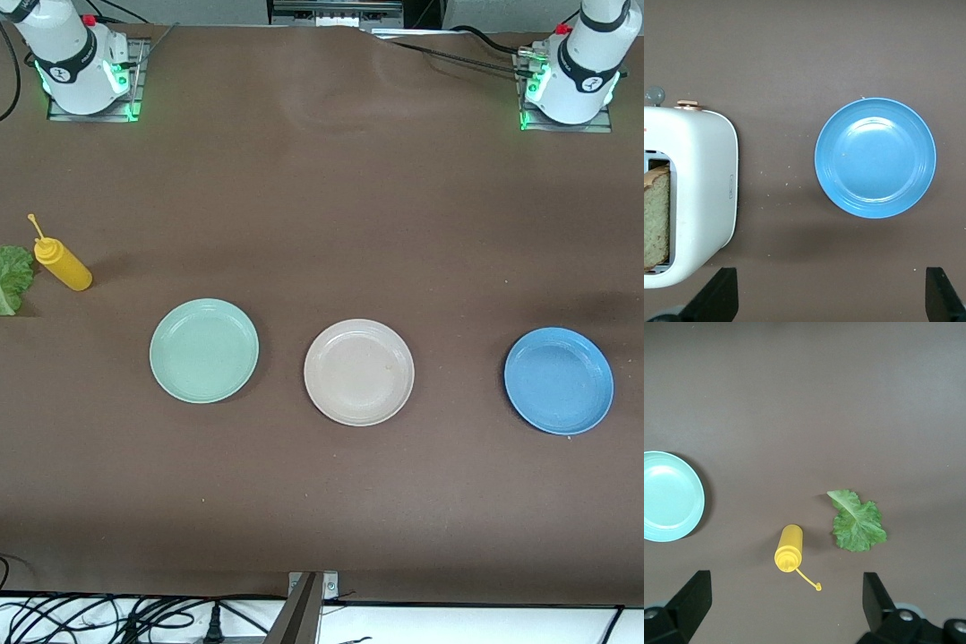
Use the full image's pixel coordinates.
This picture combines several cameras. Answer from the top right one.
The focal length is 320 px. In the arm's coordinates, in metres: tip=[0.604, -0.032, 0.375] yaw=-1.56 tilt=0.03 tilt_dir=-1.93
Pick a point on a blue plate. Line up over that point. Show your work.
Blue plate: at (874, 158)
Spot straight below the gripper: (841, 168)
Error right in the picture ≈ 0.057 m
Error up in the picture ≈ 0.015 m
Picture right, in the arm's axes = (cos(yaw), sin(yaw)) = (cos(-1.56), sin(-1.56)) = (0.011, -1.000)
Picture up, in the arm's axes = (-sin(yaw), cos(yaw)) = (1.000, 0.011)
Move = error right · picture right + error up · picture up = 0.057 · (0.011, -1.000) + 0.015 · (1.000, 0.011) = (0.016, -0.057) m
New position = tip + move = (0.604, -0.032) + (0.016, -0.057) = (0.620, -0.089) m
Distance to move = √(0.016² + (-0.057)²) = 0.059 m
Lined up before moving (within 0.02 m)? 0.059 ≥ 0.02, so no
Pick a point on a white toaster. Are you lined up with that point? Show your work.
White toaster: at (701, 158)
Spot straight below the gripper: (841, 168)
Error right in the picture ≈ -0.171 m
Error up in the picture ≈ 0.037 m
Picture right, in the arm's axes = (cos(yaw), sin(yaw)) = (cos(-1.56), sin(-1.56)) = (0.011, -1.000)
Picture up, in the arm's axes = (-sin(yaw), cos(yaw)) = (1.000, 0.011)
Move = error right · picture right + error up · picture up = -0.171 · (0.011, -1.000) + 0.037 · (1.000, 0.011) = (0.035, 0.171) m
New position = tip + move = (0.604, -0.032) + (0.035, 0.171) = (0.639, 0.139) m
Distance to move = √(0.035² + 0.171²) = 0.175 m
Lined up (within 0.02 m)? 0.175 ≥ 0.02, so no
